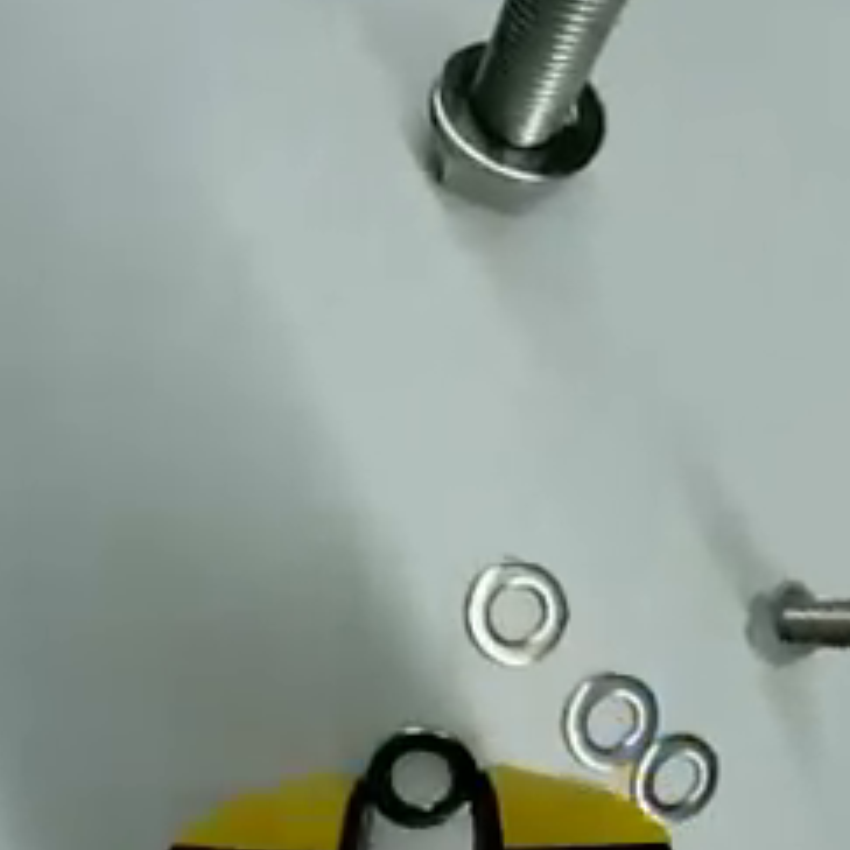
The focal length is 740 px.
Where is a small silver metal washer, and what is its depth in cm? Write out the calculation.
Position in the image: (512, 582)
Opposite edges: (502, 663), (527, 565)
Apparent span = √((527 − 502)² + (663 − 565)²) = 101 px
Physical span ≈ 1.9 cm
Depth = focal length × physical span / apparent span = 740 × 1.9 / 101 = 13.9 cm
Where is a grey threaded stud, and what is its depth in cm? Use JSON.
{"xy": [519, 120], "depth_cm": 13.0}
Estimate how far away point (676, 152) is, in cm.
16.0
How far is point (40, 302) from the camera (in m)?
0.138
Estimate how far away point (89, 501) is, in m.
0.132
